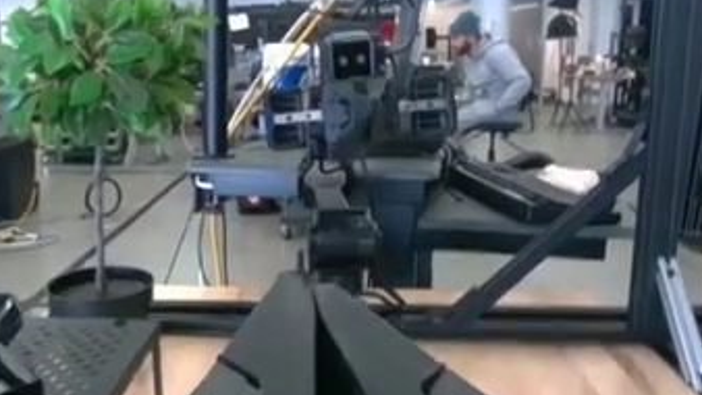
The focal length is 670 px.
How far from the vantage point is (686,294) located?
2.938 ft

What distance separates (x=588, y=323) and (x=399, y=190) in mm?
426

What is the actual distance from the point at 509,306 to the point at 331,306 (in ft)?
3.197

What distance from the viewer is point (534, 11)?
4.398 meters

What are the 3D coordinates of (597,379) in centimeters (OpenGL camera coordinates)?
(29.4, -22.0, -86.3)

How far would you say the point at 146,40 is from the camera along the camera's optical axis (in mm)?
621

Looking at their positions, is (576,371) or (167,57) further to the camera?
(576,371)

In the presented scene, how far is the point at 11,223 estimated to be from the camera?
3877 millimetres

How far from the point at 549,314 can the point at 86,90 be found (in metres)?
0.721

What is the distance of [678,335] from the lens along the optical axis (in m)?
0.879

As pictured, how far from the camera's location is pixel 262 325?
8.8 cm

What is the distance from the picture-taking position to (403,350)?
81mm

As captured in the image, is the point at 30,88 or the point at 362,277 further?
the point at 362,277

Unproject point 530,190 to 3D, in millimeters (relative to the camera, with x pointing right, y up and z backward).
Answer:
(342, 15, -1366)

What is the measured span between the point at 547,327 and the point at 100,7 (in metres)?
0.729

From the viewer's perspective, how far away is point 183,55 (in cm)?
68.7

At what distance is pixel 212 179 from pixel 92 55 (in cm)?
77.0

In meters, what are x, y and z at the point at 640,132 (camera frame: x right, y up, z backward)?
(0.334, 0.077, -0.837)

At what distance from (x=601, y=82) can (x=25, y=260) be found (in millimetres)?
3558

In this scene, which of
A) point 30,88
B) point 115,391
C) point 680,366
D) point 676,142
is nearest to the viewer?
point 115,391

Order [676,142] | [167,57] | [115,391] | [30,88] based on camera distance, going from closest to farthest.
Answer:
[115,391], [30,88], [167,57], [676,142]

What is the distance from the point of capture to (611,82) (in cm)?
441.9

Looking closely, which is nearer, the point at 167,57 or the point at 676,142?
the point at 167,57
